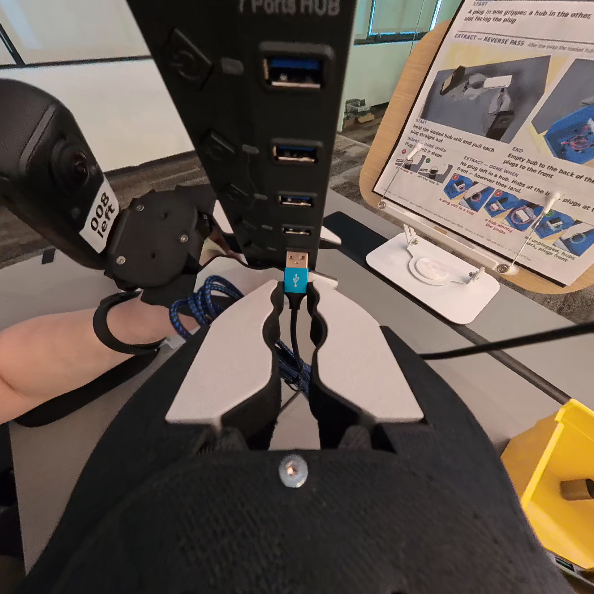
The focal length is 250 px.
Prompt: Please give distance of the spot at column 510, row 555 from the spot at column 366, row 196. Measure in m. Format: JSON
Response: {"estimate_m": 0.468}

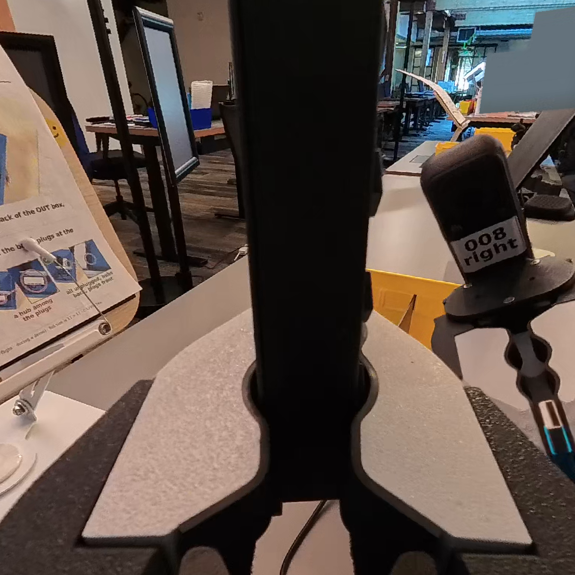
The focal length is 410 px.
Prompt: Please give distance of the spot at column 495, row 310 from the spot at column 353, row 72. Measure in m. Format: JSON
Response: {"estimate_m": 0.199}

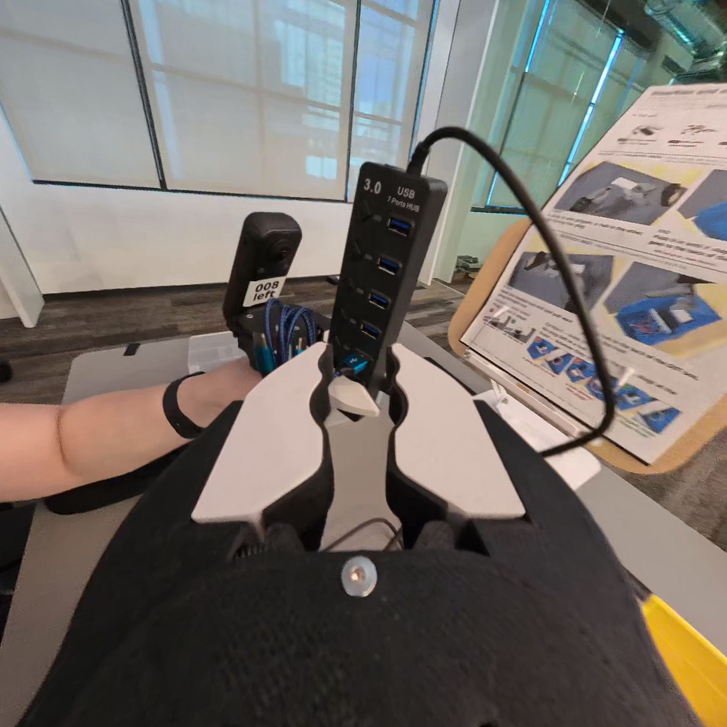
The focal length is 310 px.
Prompt: Please give distance of the spot at column 161, row 482 from the spot at column 166, row 363. Measure in m. Format: JSON
Response: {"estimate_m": 0.643}

